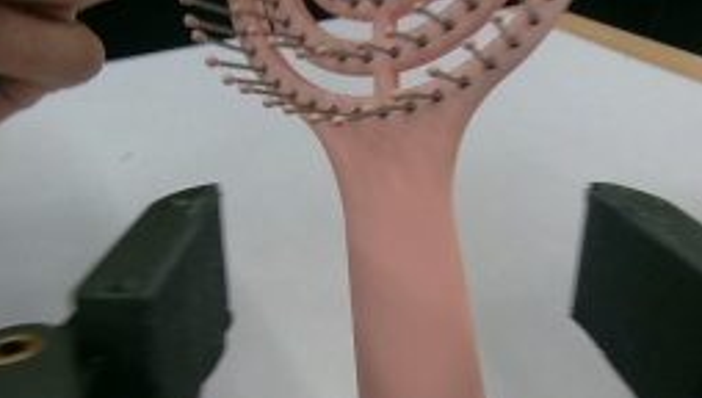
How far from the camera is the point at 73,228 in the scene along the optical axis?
28.8 centimetres

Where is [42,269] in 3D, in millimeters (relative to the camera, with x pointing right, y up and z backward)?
(-134, -31, -262)

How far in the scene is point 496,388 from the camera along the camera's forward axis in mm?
203

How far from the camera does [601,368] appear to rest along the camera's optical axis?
209 millimetres

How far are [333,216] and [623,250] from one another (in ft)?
0.674

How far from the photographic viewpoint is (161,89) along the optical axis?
0.422m

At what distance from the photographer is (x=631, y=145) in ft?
1.141

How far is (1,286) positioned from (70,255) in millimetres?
30

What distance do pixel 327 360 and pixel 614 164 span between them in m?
0.207

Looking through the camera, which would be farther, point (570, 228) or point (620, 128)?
point (620, 128)

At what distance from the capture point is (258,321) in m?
0.233

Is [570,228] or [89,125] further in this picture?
[89,125]

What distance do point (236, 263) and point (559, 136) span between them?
0.209 m

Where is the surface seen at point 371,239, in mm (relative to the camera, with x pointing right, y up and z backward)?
(3, -7, -96)

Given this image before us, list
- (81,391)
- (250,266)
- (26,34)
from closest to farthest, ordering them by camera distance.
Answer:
(81,391) → (26,34) → (250,266)

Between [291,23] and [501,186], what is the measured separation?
22.7 cm

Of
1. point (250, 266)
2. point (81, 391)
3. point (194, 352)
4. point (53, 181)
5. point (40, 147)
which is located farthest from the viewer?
point (40, 147)

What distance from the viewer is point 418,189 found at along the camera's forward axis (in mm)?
97

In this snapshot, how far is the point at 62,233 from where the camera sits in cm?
28.5

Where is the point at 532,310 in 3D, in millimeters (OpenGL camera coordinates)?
(72, -45, -235)

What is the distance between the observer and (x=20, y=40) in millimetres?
149

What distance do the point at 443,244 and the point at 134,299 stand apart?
48 mm

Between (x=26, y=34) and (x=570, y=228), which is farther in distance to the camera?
(x=570, y=228)
